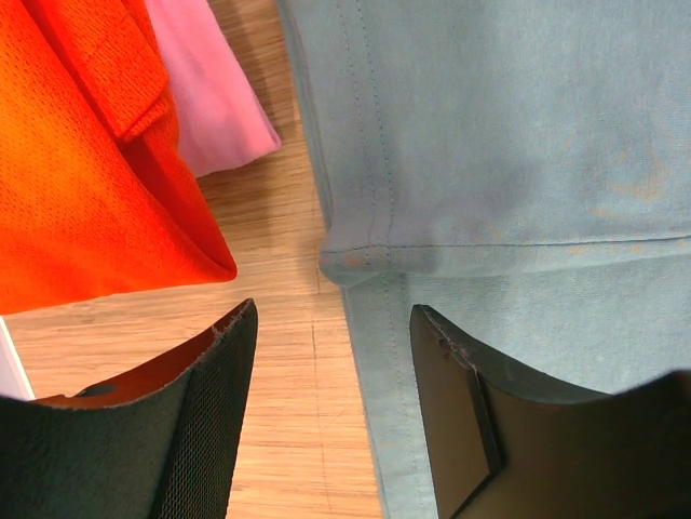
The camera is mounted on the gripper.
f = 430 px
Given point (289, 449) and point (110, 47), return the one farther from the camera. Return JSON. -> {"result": "point (289, 449)"}
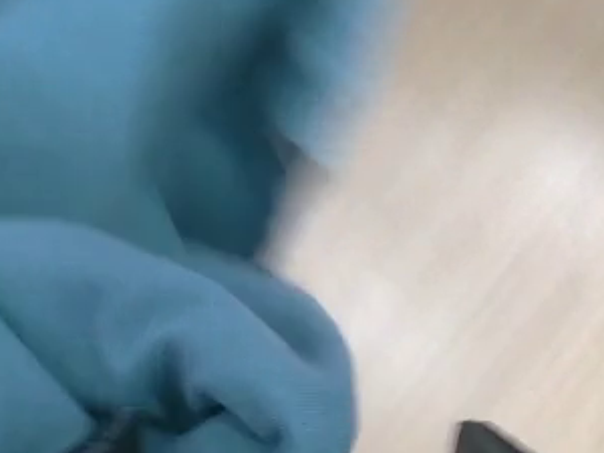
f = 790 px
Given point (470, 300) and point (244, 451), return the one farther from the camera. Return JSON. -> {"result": "point (470, 300)"}
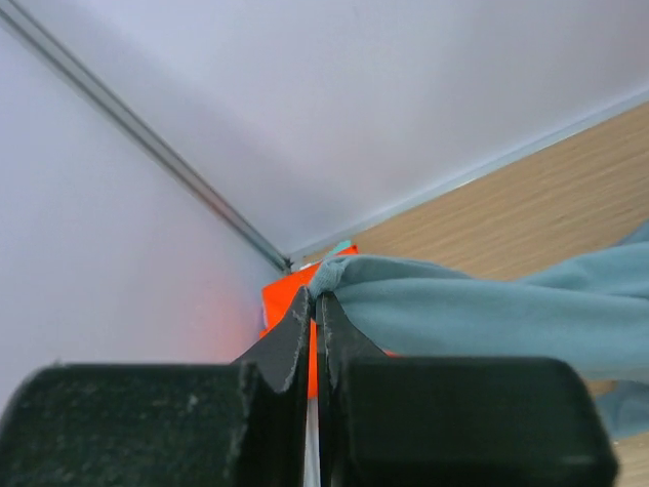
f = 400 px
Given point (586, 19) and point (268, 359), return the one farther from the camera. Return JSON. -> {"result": "point (586, 19)"}
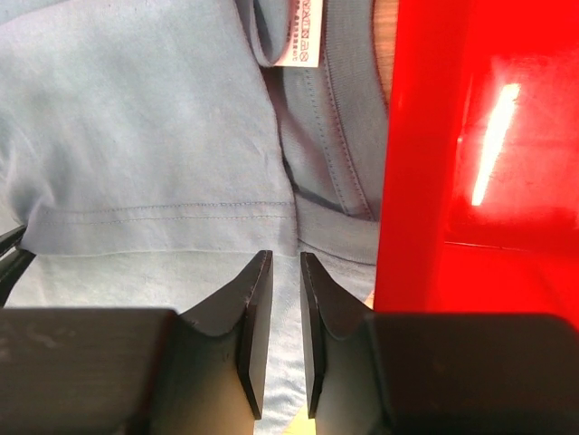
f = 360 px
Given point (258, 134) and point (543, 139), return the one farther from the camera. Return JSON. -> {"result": "point (258, 134)"}
